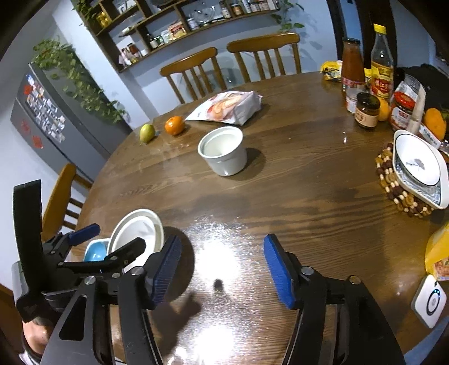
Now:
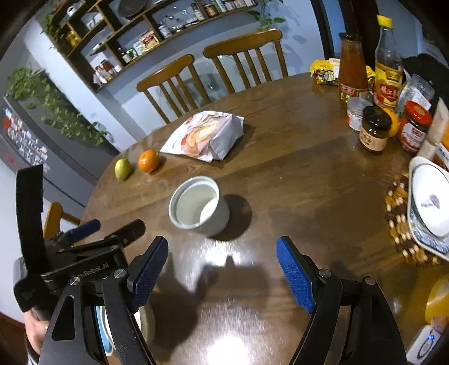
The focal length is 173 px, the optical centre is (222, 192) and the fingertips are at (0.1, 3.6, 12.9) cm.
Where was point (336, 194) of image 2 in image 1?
[335, 152]
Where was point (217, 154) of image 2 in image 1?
[239, 119]
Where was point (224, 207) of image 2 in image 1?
[243, 154]
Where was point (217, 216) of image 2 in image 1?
[237, 158]
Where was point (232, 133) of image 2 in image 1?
[252, 105]
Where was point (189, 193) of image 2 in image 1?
[215, 139]
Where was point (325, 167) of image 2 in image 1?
[326, 134]
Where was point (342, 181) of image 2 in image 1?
[340, 144]
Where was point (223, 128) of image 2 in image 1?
[246, 99]
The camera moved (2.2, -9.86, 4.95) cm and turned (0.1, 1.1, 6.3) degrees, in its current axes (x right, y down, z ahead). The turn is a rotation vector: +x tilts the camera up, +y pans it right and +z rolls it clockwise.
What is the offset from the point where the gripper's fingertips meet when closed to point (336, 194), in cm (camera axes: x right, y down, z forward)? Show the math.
Same point in image 1: (335, 152)
Lens distortion: too large to triangulate
Depth ~ 21.9 cm
Right of the camera ~ 17.0 cm
Down from the camera ~ 0.4 cm
Offset = (right, down, depth) - fingertips = (17.0, 0.4, 21.9) - (0.1, 3.6, 12.9) = (16.9, -3.2, 9.0) cm
Would closing now pinch that exact spot? no
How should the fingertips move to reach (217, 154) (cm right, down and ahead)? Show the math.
Same point in image 1: (239, 119)
Lens distortion: too large to triangulate
Depth ~ 32.7 cm
Right of the camera ~ -1.0 cm
Down from the camera ~ -7.4 cm
Offset = (right, down, depth) - fingertips = (-1.0, -7.4, 32.7) - (0.1, 3.6, 12.9) = (-1.1, -11.0, 19.8) cm
Would closing now pinch that exact spot? no
